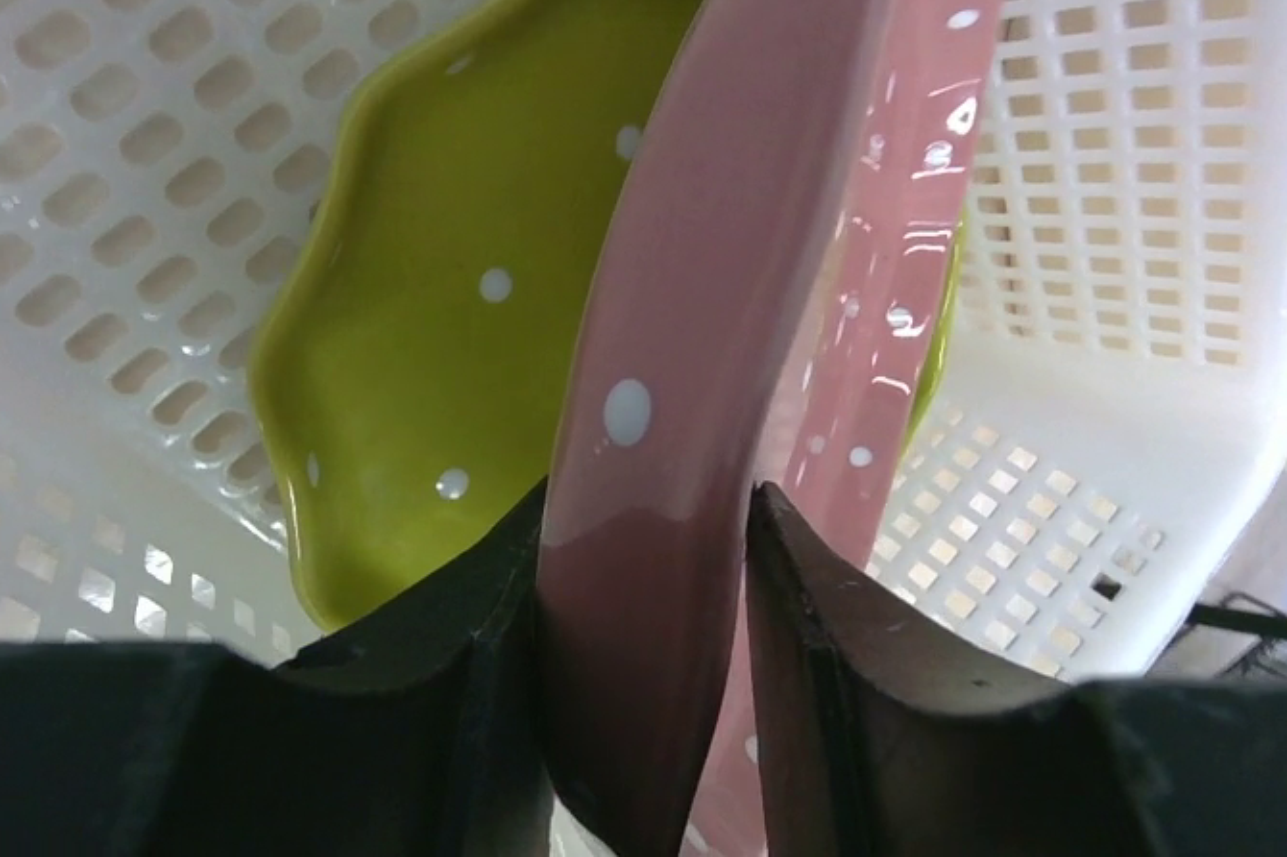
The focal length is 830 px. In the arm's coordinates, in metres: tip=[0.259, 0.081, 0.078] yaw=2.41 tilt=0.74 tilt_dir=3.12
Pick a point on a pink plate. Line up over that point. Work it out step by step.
Pink plate: at (784, 223)
Going straight down, the gripper lands at: (517, 400)
Error right in the picture ~ -0.018 m (measured parallel to the ground, though from here the point appears right of the landing spot)
Error up in the picture ~ 0.060 m
Picture right, in the arm's axes = (cos(yaw), sin(yaw)) = (cos(2.41), sin(2.41)) = (-0.744, 0.668)
Picture up, in the arm's axes = (-sin(yaw), cos(yaw)) = (-0.668, -0.744)
Move = error right * picture right + error up * picture up = -0.018 * (-0.744, 0.668) + 0.060 * (-0.668, -0.744) = (-0.027, -0.057) m
New position = tip + move = (0.259, 0.081) + (-0.027, -0.057) = (0.232, 0.024) m
Distance to move = sqrt((-0.027)**2 + (-0.057)**2) = 0.063 m
Lined up to begin with (within 0.02 m)? 0.063 >= 0.02, so no
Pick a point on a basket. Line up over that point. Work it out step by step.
Basket: at (87, 83)
Going straight down, the gripper lands at: (517, 400)
Error right in the picture ~ -0.068 m
Error up in the picture ~ 0.070 m
Picture right, in the arm's axes = (cos(yaw), sin(yaw)) = (cos(2.41), sin(2.41)) = (-0.744, 0.668)
Picture up, in the arm's axes = (-sin(yaw), cos(yaw)) = (-0.668, -0.744)
Move = error right * picture right + error up * picture up = -0.068 * (-0.744, 0.668) + 0.070 * (-0.668, -0.744) = (0.004, -0.098) m
New position = tip + move = (0.259, 0.081) + (0.004, -0.098) = (0.263, -0.017) m
Distance to move = sqrt(0.004**2 + (-0.098)**2) = 0.098 m
Lined up to begin with (within 0.02 m)? 0.098 >= 0.02, so no
